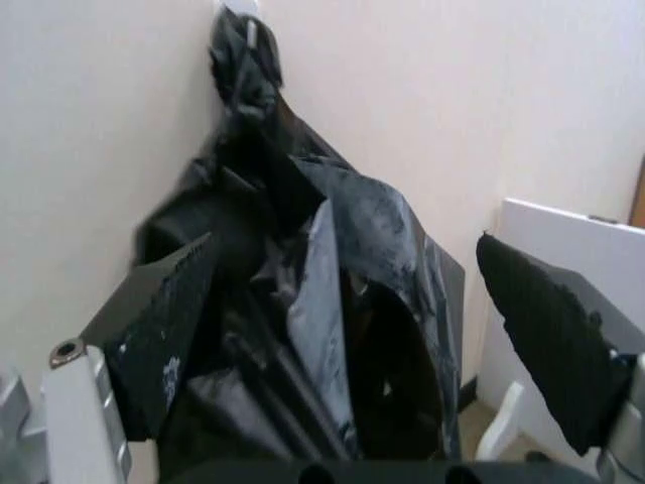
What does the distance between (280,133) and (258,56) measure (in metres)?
0.063

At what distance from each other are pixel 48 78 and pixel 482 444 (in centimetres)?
87.8

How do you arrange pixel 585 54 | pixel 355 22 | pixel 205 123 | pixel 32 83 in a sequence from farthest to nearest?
pixel 585 54 → pixel 355 22 → pixel 205 123 → pixel 32 83

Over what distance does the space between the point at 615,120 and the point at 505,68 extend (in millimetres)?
740

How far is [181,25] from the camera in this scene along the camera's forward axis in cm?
32.5

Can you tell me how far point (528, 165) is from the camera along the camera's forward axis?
2.599 feet

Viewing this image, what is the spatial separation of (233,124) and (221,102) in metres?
0.039

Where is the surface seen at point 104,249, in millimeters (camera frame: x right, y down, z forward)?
(-220, 3, 326)

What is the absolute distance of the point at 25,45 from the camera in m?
0.265

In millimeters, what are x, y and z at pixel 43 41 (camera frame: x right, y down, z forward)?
(-235, -129, 271)

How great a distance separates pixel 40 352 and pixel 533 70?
0.933m

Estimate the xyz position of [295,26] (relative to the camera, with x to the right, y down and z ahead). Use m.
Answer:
(-0.032, -0.199, 0.394)

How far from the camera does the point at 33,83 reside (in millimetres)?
272

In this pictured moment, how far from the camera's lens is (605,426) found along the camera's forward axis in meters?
0.074

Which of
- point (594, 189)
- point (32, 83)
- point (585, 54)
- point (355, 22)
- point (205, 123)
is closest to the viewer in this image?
point (32, 83)

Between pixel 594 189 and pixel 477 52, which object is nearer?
pixel 477 52

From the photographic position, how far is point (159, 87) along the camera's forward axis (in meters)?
0.325

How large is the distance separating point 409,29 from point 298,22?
7.75 inches

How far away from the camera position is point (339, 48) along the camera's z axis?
0.434 metres

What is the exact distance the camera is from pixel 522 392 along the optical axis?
2.521ft

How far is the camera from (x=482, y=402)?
864mm

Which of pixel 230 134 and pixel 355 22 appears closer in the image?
pixel 230 134

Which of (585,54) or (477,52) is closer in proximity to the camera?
(477,52)
